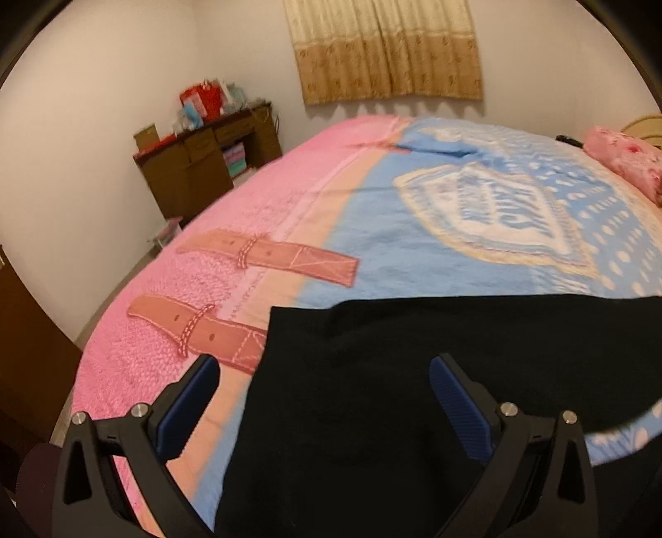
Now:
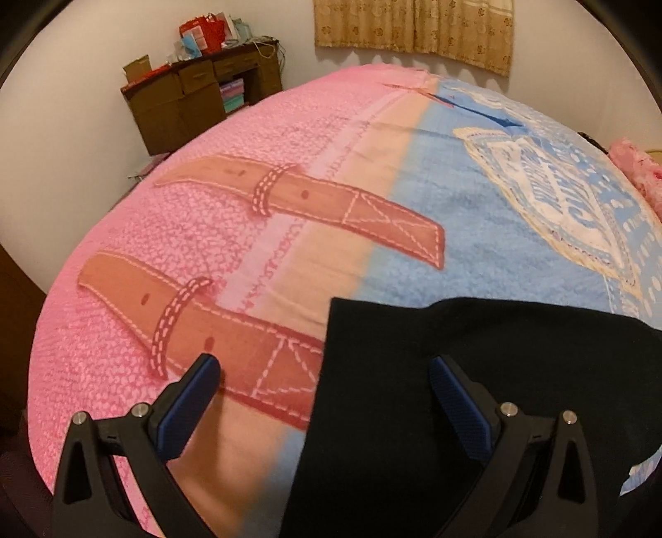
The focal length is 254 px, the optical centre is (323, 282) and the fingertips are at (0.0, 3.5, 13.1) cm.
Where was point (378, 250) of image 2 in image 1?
[309, 281]
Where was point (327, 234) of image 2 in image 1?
[280, 275]
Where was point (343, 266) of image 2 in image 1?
[287, 292]
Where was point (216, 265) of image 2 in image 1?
[217, 297]
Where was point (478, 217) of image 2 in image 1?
[393, 247]
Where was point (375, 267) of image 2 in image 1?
[306, 291]
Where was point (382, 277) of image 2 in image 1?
[309, 296]
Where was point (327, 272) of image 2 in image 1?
[277, 297]
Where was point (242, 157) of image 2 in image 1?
[232, 231]
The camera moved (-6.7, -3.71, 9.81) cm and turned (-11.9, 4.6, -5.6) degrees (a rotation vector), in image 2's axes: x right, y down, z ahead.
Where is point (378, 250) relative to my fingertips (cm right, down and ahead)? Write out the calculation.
In image 1: (309, 281)
Lens distortion: small
Without the rotation = (309, 281) rotated by (11.9, -4.6, 5.6) degrees = (291, 225)
Parallax in x = 291 - 378 = -87 px
Pixels from centre = 291 - 323 = -32 px
Depth = (focal length × move right - pixels from centre × move ahead) / parallax = (254 × (-6.7) - (-32) × 9.81) / (-87) = (-1701.8 - (-313.92)) / (-87) = -1387.88 / (-87) = 16.0 cm
Right of the camera = (x - centre x) × depth / focal length = (378 - 323) × 16.0 / 254 = 3.5 cm
Down from the camera = (y - centre y) × depth / focal length = (250 - 282) × 16.0 / 254 = -2.0 cm
Offset = (right, down, depth) - fingertips = (3.5, -2.0, 16.0) - (0.0, 3.5, 13.1) = (3.5, -5.5, 2.9) cm
If I closed now, would that point be between the fingertips? no
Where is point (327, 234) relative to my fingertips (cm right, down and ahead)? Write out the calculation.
In image 1: (280, 275)
Lens distortion: small
Without the rotation = (280, 275) rotated by (11.9, -4.6, 5.6) degrees = (261, 215)
Parallax in x = 261 - 327 = -66 px
Pixels from centre = 261 - 323 = -62 px
Depth = (focal length × move right - pixels from centre × move ahead) / parallax = (254 × (-6.7) - (-62) × 9.81) / (-66) = (-1701.8 - (-608.22)) / (-66) = -1093.58 / (-66) = 16.6 cm
Right of the camera = (x - centre x) × depth / focal length = (327 - 323) × 16.6 / 254 = 0.3 cm
Down from the camera = (y - centre y) × depth / focal length = (234 - 282) × 16.6 / 254 = -3.1 cm
Offset = (right, down, depth) - fingertips = (0.3, -3.1, 16.6) - (0.0, 3.5, 13.1) = (0.3, -6.6, 3.5) cm
If I closed now, would that point be between the fingertips? no
